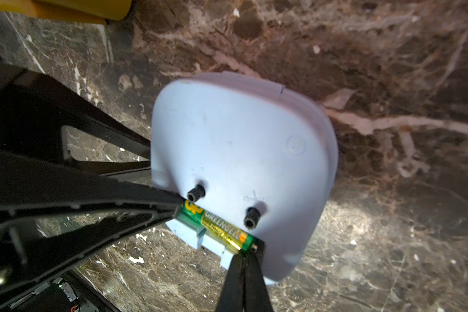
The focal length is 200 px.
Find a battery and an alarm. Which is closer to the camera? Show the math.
Battery: pixel (216, 224), depth ≈ 9.6 cm
Alarm: pixel (236, 141), depth ≈ 7.5 cm
Compare the depths: 7.5 < 9.6
Closer to the camera: alarm
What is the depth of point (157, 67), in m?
0.137
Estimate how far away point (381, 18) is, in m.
0.079
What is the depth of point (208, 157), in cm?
8.2
